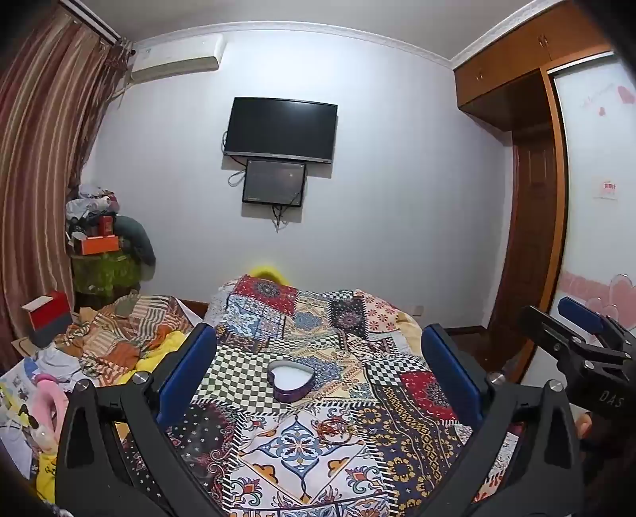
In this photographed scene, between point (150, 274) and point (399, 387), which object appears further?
point (150, 274)

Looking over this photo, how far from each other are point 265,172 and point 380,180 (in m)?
0.80

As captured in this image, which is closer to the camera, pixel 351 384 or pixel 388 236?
pixel 351 384

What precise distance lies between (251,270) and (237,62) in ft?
5.32

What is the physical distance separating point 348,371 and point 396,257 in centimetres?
140.5

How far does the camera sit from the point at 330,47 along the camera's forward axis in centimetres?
139.6

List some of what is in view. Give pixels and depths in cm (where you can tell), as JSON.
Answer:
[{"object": "heart-shaped purple box", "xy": [291, 379], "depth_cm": 44.0}, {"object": "striped curtain", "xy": [35, 179]}, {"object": "patchwork quilt", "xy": [417, 397], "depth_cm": 42.9}, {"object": "red box", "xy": [47, 313]}, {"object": "television", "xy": [280, 129], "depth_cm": 143.8}, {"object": "wooden wardrobe", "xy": [533, 238]}]

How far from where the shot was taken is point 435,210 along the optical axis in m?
1.73

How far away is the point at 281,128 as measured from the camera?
143.9 centimetres

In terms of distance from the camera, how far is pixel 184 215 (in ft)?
5.05

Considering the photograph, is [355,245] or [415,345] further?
[355,245]

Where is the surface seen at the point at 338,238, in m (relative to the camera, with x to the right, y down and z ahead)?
(0.134, -0.127, 1.692)

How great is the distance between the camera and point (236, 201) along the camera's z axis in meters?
1.57

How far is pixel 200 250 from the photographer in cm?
160.0

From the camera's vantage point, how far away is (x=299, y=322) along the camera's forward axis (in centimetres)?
86.6

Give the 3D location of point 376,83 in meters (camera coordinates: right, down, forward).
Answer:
(0.440, -1.321, 1.494)

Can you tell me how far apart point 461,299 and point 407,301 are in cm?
57.7

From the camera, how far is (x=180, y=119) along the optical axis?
139.6cm
